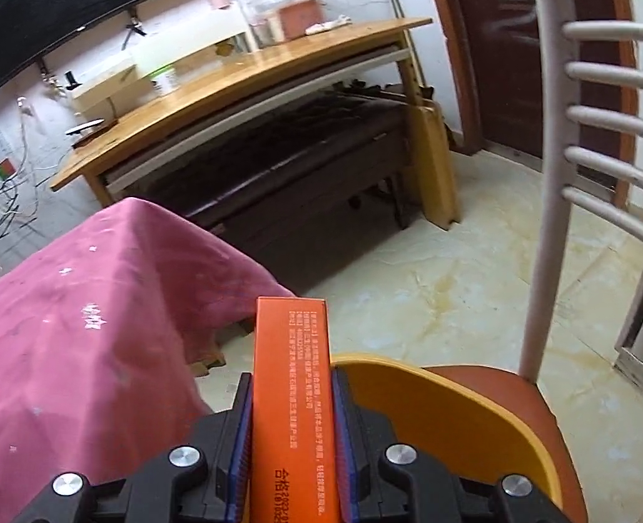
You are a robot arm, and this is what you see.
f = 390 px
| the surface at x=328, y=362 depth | 5 inches |
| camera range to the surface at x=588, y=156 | 10 inches |
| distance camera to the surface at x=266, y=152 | 44 inches |
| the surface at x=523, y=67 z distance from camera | 51 inches |
